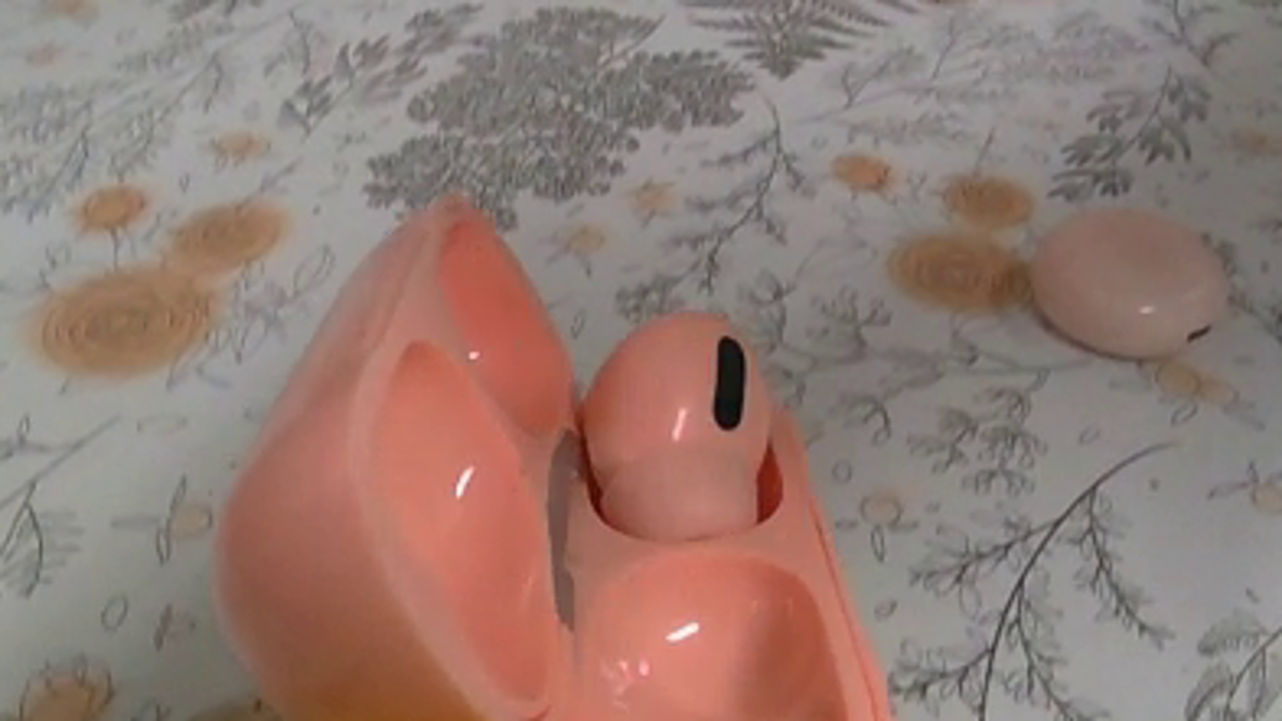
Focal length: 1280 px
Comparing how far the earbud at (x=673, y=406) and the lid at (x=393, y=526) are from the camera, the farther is the earbud.
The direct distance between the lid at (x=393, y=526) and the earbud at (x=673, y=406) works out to 4 cm.
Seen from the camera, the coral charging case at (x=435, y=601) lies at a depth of 6 cm.
